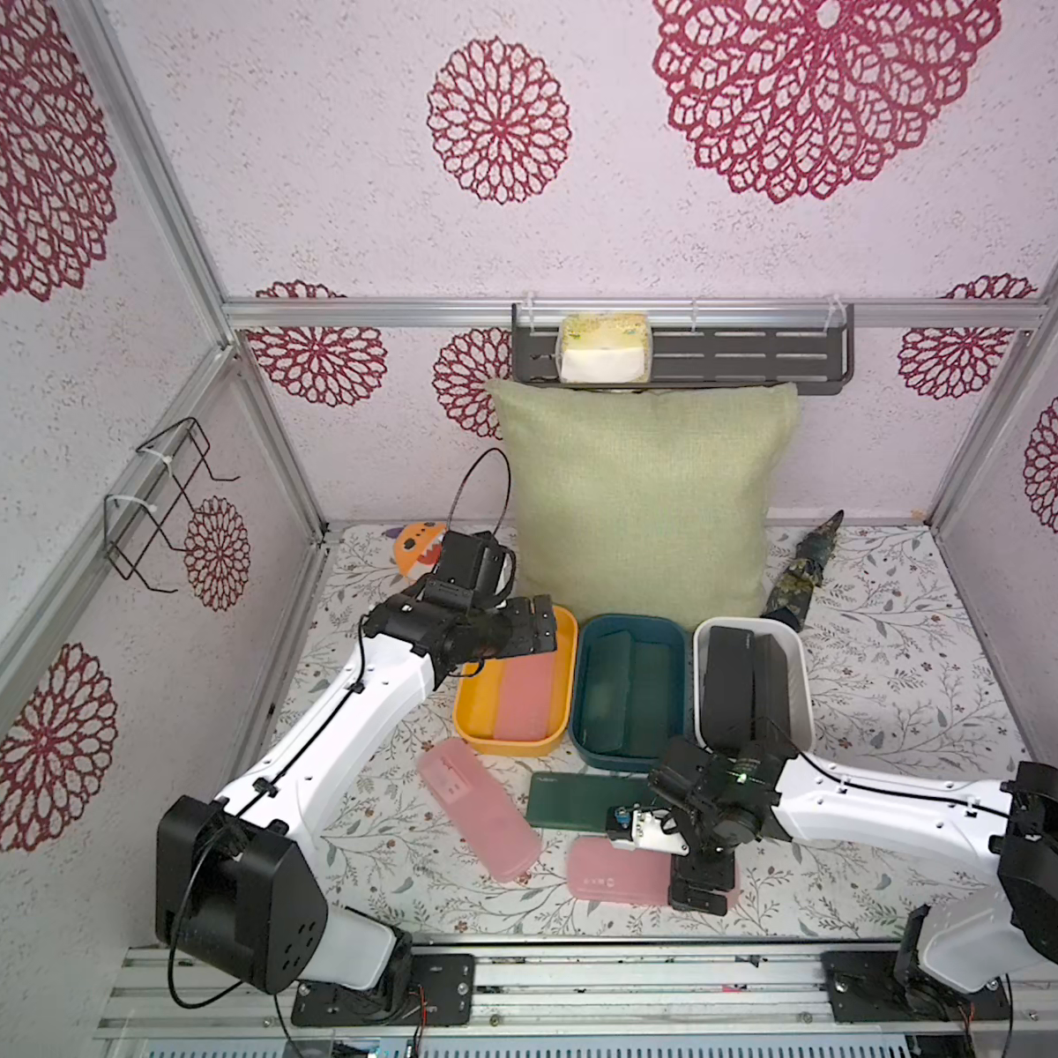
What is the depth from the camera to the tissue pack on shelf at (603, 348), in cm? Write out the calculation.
Real size ≈ 10.8 cm
Opposite edges: (603, 310), (603, 385)
Size in pixels = 385 − 310 = 75 px
Focal length ≈ 660 px
Distance from the camera = focal length × real size ÷ size in pixels = 660 × 10.8 ÷ 75 = 95.0 cm
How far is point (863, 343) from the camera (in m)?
1.023
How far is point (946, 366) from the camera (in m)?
1.050
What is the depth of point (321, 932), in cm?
47.5
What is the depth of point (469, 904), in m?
0.820
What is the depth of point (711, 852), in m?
0.705
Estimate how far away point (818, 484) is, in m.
1.233
